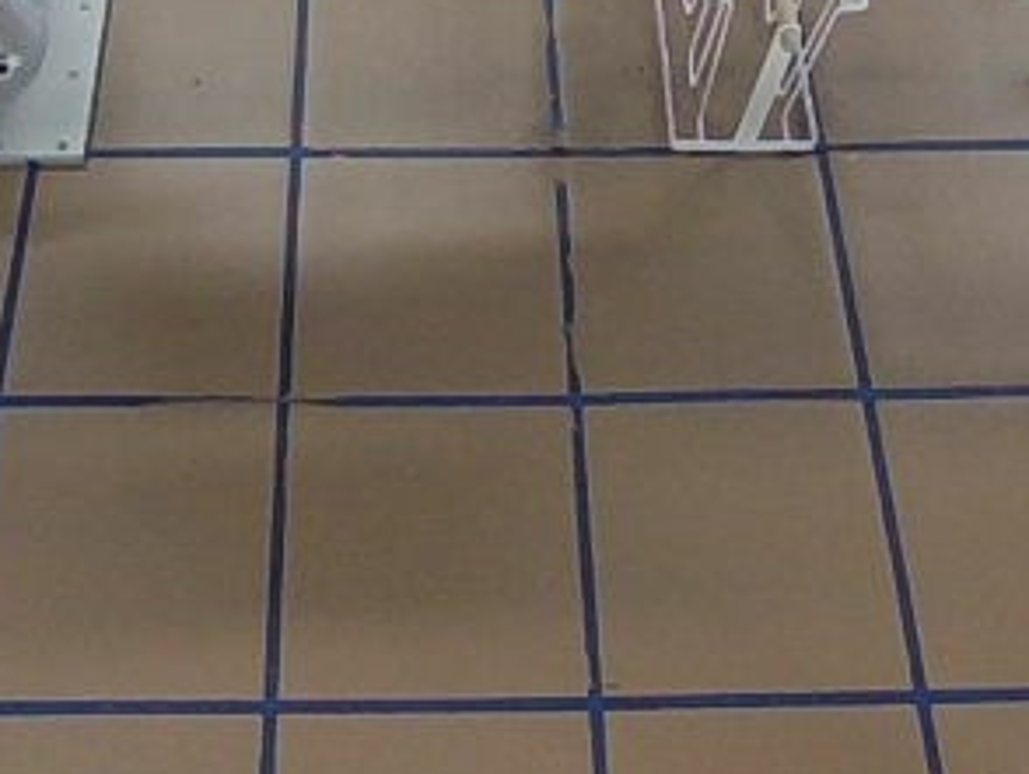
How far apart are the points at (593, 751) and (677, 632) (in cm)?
10.7
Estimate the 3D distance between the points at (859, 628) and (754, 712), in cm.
10.5
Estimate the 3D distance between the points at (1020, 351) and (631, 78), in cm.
41.2
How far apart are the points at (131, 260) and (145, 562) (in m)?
0.27
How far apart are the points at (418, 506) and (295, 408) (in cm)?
12.9
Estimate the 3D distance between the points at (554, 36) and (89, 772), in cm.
75.0
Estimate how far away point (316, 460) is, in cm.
103.9
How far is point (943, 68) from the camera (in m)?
1.22
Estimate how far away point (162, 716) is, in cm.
94.1
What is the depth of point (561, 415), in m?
1.05
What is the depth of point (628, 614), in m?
0.97
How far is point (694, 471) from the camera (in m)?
1.03
